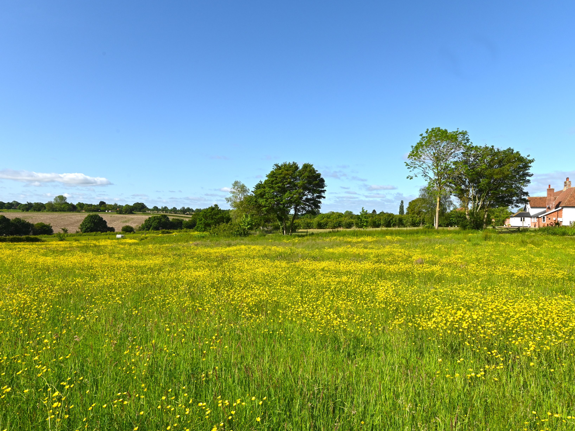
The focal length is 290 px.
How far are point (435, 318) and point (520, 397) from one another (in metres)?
2.60

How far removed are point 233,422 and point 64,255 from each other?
2081 centimetres

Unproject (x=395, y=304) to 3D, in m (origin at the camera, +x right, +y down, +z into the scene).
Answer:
(2.53, 2.10, 7.02)

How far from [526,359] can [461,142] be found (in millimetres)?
44839

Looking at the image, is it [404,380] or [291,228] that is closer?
[404,380]

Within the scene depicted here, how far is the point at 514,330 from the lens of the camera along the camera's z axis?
17.2ft

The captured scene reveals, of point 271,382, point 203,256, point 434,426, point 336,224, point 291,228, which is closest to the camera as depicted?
point 434,426

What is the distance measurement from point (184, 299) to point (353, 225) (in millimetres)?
75804

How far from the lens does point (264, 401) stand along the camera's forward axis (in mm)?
3039

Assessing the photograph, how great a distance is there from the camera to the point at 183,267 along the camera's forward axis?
1298cm

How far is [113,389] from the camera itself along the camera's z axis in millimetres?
3182

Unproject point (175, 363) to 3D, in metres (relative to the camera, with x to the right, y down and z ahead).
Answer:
(-1.53, 2.01, 3.84)

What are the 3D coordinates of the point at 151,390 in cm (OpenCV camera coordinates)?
(-152, 196, 316)

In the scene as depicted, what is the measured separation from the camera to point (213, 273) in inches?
430

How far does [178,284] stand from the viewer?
29.9 ft

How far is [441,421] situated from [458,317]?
10.3 ft

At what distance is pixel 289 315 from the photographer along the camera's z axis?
20.2ft

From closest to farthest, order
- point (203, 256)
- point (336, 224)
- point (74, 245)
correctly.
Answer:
point (203, 256)
point (74, 245)
point (336, 224)

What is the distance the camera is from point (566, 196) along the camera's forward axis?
239ft

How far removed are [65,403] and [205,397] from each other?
1435 millimetres

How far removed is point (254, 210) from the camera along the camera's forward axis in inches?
1998

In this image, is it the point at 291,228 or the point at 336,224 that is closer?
the point at 291,228

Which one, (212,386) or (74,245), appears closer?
(212,386)
